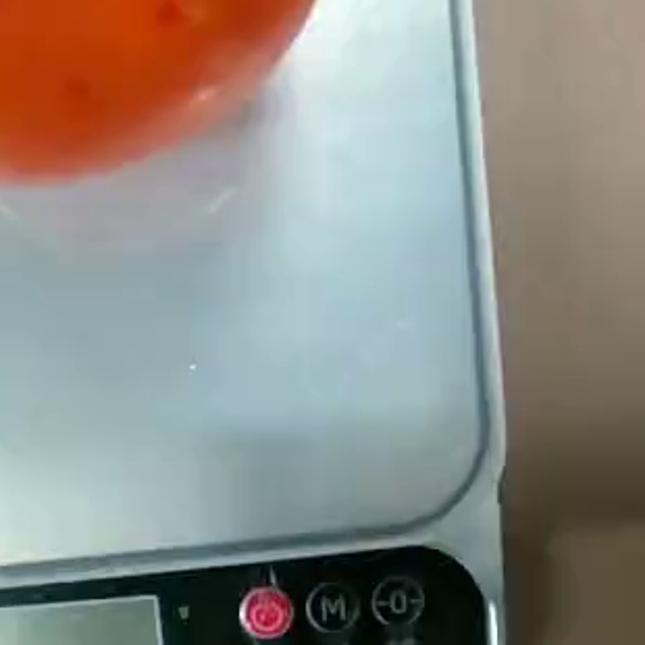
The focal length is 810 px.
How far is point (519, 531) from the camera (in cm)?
19.9
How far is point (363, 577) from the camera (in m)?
0.179
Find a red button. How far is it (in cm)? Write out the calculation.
Position in the image: (265, 614)
Edge pixels: (240, 612), (292, 612)
Apparent span = 292 - 240 = 52 px
Physical span ≈ 1.2 cm
Distance = focal length · physical span / apparent span = 810 · 1.2 / 52 = 18.7 cm
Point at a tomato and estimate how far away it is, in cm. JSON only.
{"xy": [19, 38], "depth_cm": 9.5}
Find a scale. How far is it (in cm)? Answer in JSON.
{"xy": [144, 394], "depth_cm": 15.8}
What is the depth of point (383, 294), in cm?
15.9
